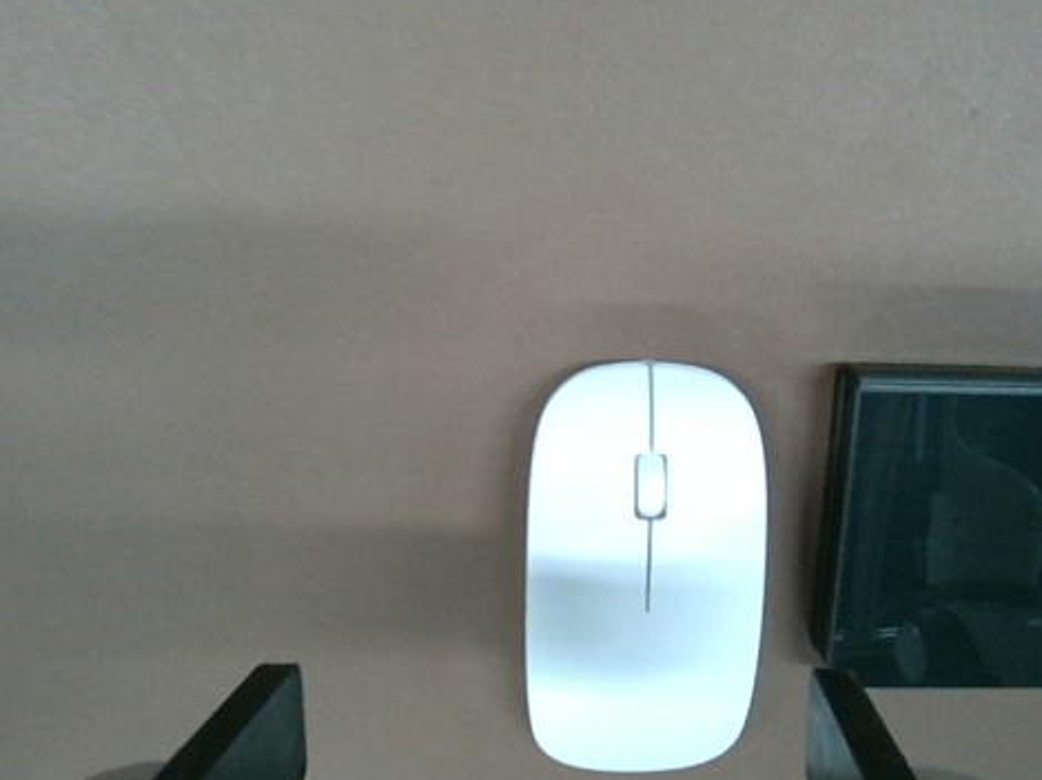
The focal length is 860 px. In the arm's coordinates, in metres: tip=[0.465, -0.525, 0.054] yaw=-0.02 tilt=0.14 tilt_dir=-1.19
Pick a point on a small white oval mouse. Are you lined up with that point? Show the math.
Small white oval mouse: at (646, 561)
Spot straight below the gripper: (557, 625)
Gap right in the picture ~ 0.021 m
Gap up in the picture ~ 0.015 m
Picture right, in the arm's axes = (cos(yaw), sin(yaw)) = (cos(-0.02), sin(-0.02)) = (1.000, -0.020)
Picture up, in the arm's axes = (-sin(yaw), cos(yaw)) = (0.020, 1.000)
Move = gap right * picture right + gap up * picture up = 0.021 * (1.000, -0.020) + 0.015 * (0.020, 1.000) = (0.021, 0.015) m
Goal = tip + move = (0.465, -0.525) + (0.021, 0.015) = (0.486, -0.510) m
Distance to move = sqrt(0.021**2 + 0.015**2) = 0.026 m
Lined up (within 0.02 m)? 0.026 >= 0.02, so no
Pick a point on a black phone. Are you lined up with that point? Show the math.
Black phone: at (978, 524)
Spot straight below the gripper: (557, 625)
Gap right in the picture ~ 0.104 m
Gap up in the picture ~ 0.018 m
Picture right, in the arm's axes = (cos(yaw), sin(yaw)) = (cos(-0.02), sin(-0.02)) = (1.000, -0.020)
Picture up, in the arm's axes = (-sin(yaw), cos(yaw)) = (0.020, 1.000)
Move = gap right * picture right + gap up * picture up = 0.104 * (1.000, -0.020) + 0.018 * (0.020, 1.000) = (0.104, 0.016) m
Goal = tip + move = (0.465, -0.525) + (0.104, 0.016) = (0.569, -0.509) m
Distance to move = sqrt(0.104**2 + 0.016**2) = 0.105 m
Lined up (within 0.02 m)? 0.105 >= 0.02, so no
